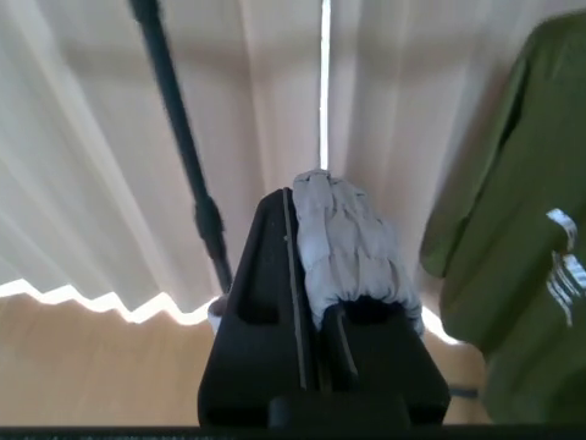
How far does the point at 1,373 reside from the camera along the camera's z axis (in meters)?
1.221

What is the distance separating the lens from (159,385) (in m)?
1.180

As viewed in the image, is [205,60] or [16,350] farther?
[16,350]

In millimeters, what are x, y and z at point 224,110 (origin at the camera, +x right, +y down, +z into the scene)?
(-110, -174, 624)

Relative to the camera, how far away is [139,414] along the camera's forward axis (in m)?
1.132

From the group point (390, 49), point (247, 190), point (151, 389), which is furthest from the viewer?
point (151, 389)

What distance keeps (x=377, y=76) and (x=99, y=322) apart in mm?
1215

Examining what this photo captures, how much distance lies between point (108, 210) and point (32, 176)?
0.167m

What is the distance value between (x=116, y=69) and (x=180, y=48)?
0.107 meters

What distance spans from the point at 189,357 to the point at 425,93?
103.1cm

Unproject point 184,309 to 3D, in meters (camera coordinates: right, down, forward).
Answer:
(-0.350, 0.289, 1.262)

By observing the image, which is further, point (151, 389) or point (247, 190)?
point (151, 389)

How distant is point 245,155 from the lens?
695 mm

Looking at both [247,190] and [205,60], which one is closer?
[205,60]

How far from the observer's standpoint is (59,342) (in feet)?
4.182

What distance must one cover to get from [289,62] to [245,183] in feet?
0.878

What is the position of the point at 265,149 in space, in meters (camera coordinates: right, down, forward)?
(-0.048, -0.121, 0.676)

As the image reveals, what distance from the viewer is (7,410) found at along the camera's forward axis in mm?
1154

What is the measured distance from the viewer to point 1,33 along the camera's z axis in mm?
549

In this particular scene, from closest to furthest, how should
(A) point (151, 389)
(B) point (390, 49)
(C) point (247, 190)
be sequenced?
(B) point (390, 49) → (C) point (247, 190) → (A) point (151, 389)

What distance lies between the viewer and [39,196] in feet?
2.800

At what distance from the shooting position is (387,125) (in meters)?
0.615

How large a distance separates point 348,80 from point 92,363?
118.3 cm
